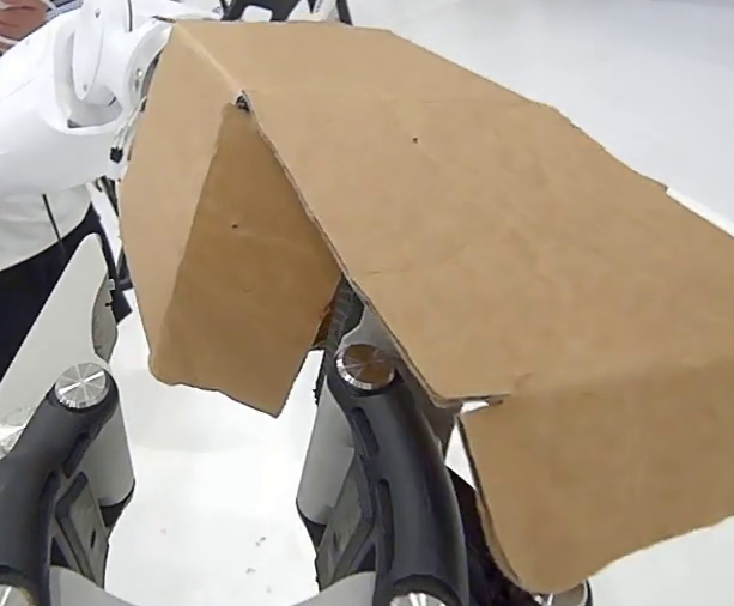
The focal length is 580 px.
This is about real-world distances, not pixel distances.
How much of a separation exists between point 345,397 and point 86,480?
0.04 meters

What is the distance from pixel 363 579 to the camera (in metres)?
0.07

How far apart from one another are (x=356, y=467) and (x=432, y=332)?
23mm

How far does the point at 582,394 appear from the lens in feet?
0.26

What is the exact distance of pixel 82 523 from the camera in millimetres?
77

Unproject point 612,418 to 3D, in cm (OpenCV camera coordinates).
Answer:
(2.9, 1.5, 8.0)

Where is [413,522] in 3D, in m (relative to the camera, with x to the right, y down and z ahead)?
(0.004, 0.027, 0.074)

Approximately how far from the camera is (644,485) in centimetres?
8.3

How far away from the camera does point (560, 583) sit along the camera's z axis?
7.8cm

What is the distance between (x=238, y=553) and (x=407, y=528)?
0.36 metres

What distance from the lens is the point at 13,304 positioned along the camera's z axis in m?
0.70

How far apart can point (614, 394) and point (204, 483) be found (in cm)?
41.3

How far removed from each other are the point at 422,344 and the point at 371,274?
13 millimetres

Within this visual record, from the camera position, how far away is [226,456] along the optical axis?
456 mm

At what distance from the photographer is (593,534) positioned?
0.263ft

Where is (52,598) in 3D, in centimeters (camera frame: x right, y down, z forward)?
(-3.5, 3.3, 6.1)

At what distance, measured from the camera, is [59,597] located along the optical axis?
61 millimetres

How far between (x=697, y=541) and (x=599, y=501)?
31.5cm
